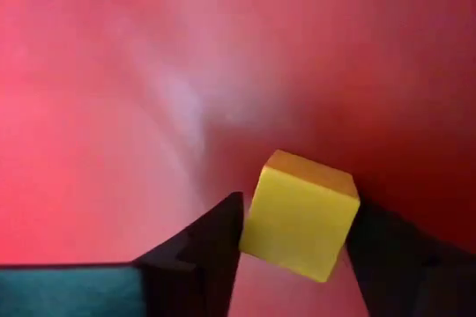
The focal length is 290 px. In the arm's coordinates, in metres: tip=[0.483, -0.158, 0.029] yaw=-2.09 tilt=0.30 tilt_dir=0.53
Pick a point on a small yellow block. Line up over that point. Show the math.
Small yellow block: pixel (305, 202)
Going straight down, the gripper lands at: (300, 206)
Error right in the picture ≈ 0.005 m
Error up in the picture ≈ 0.010 m
Picture right, in the arm's axes = (cos(yaw), sin(yaw)) = (cos(-2.09), sin(-2.09)) = (-0.496, -0.868)
Picture up, in the arm's axes = (-sin(yaw), cos(yaw)) = (0.868, -0.496)
Move = error right * picture right + error up * picture up = 0.005 * (-0.496, -0.868) + 0.010 * (0.868, -0.496) = (0.006, -0.009) m
Goal = tip + move = (0.483, -0.158) + (0.006, -0.009) = (0.489, -0.167) m
Length of the move = sqrt(0.006^2 + (-0.009)^2) = 0.011 m
Lined up before moving (within 0.02 m)? 0.011 < 0.02, so yes
